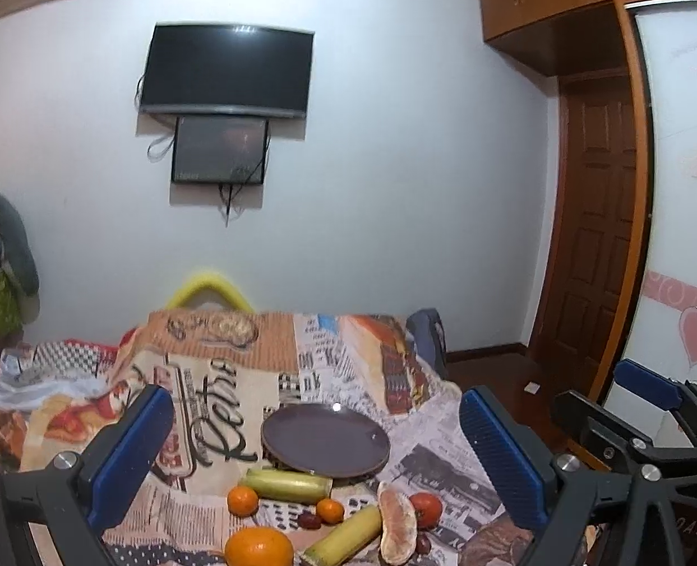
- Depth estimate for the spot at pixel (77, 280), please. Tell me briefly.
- Roughly 121.9 centimetres from the viewpoint.
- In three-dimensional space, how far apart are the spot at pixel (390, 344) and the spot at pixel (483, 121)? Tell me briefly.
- My estimate is 160.3 centimetres.
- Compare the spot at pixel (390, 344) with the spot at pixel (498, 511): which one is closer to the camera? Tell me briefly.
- The spot at pixel (498, 511) is closest.
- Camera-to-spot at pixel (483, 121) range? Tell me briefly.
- 176.7 centimetres.
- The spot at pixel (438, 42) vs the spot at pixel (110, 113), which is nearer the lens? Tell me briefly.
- The spot at pixel (110, 113) is closer.
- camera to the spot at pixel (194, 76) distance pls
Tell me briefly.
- The camera is 115.1 centimetres from the spot at pixel (194, 76).
